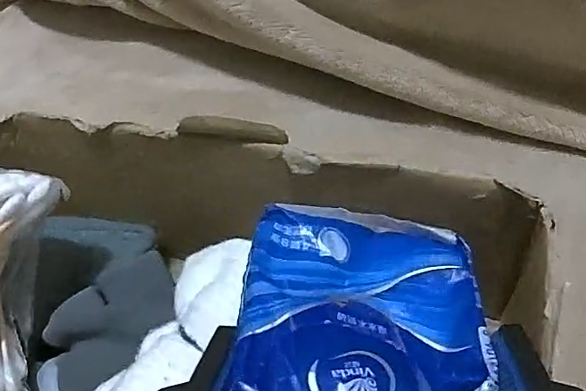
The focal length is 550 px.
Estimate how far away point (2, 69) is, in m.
0.316
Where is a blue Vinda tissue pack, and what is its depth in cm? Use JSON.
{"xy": [365, 363], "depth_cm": 10.1}
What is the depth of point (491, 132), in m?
0.254
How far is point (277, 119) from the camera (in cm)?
26.4
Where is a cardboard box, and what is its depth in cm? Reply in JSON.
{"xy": [201, 182], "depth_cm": 17.1}
